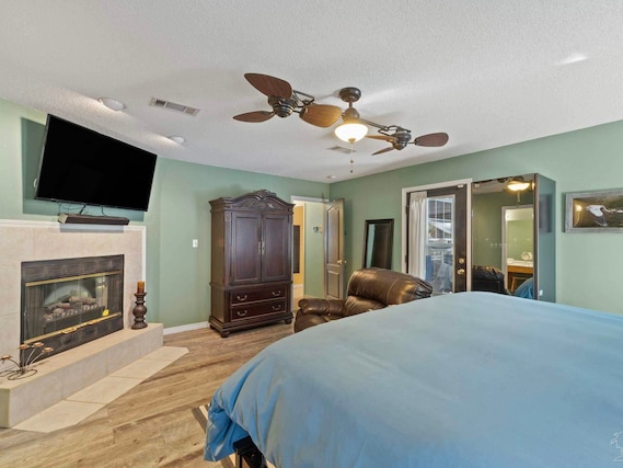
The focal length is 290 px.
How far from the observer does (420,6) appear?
4.46 feet

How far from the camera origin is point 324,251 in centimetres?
569

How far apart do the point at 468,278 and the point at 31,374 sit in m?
4.37

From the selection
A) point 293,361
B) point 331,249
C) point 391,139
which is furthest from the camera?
point 331,249

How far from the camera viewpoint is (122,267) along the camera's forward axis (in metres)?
3.52

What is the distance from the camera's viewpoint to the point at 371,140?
3253 millimetres

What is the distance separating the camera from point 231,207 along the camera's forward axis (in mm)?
4077

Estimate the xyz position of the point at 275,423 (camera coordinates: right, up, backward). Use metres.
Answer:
(-0.13, -0.72, -1.09)

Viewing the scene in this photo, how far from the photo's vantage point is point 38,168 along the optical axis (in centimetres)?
252

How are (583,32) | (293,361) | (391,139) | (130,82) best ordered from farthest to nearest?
(391,139) → (130,82) → (583,32) → (293,361)

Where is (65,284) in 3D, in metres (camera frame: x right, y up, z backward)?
(-2.44, -0.50, -2.95)

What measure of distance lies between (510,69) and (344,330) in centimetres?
196

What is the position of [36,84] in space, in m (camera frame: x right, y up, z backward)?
(-2.03, 1.10, -2.21)

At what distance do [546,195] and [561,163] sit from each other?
0.44m

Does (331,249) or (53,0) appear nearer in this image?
(53,0)

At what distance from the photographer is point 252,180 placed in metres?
4.90

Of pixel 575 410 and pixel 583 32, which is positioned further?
pixel 583 32

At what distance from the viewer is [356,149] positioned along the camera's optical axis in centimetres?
362

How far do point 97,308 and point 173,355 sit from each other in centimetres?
97

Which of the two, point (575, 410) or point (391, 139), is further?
point (391, 139)

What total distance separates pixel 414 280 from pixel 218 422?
2282 millimetres

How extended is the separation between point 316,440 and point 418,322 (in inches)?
36.4

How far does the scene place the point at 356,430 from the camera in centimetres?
84
